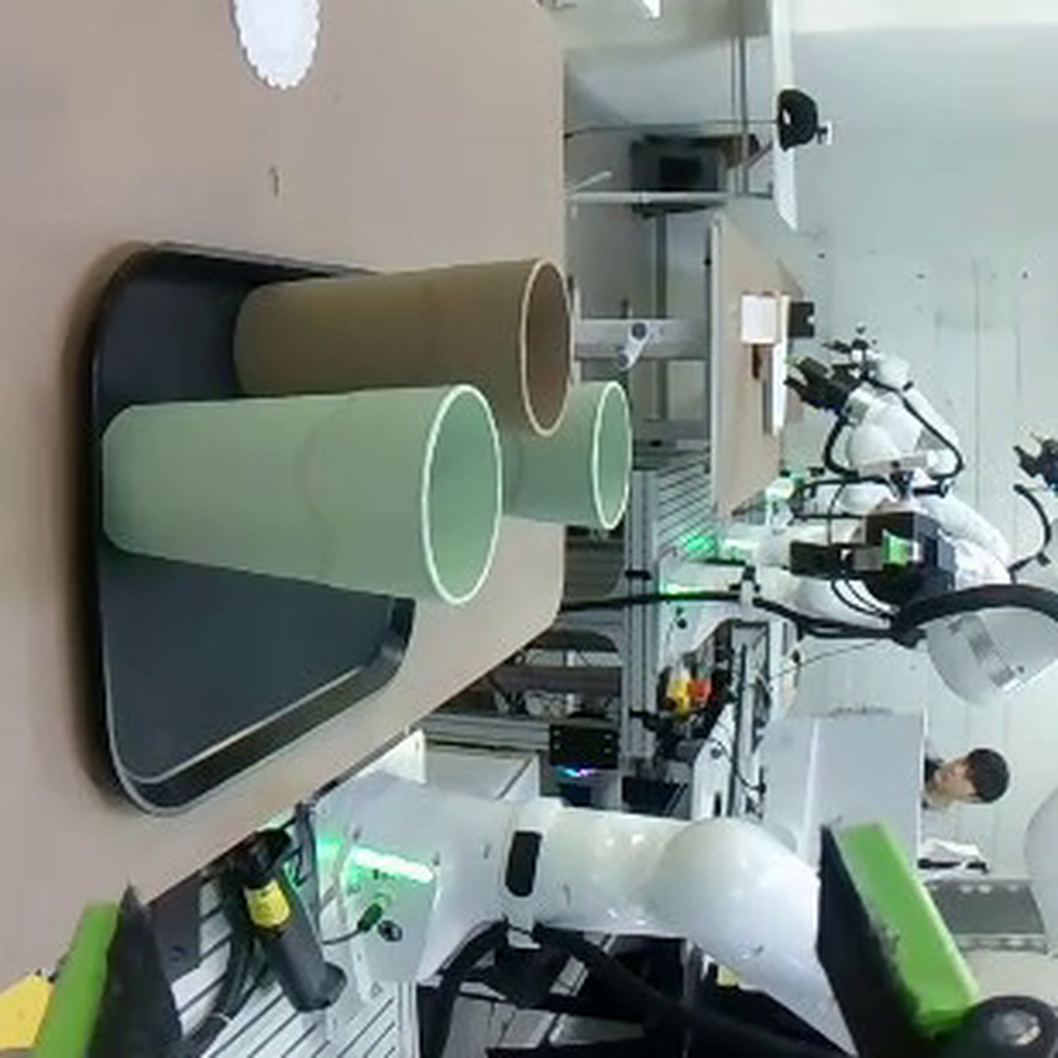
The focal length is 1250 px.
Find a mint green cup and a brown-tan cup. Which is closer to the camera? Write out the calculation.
Mint green cup: pixel (365, 492), depth ≈ 43.5 cm
Brown-tan cup: pixel (458, 324), depth ≈ 55.8 cm
Depths: 43.5 < 55.8
Closer: mint green cup
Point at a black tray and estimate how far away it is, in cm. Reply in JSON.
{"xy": [214, 664], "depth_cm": 60.3}
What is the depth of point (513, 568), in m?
1.059
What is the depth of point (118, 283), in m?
0.503
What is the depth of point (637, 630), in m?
2.503
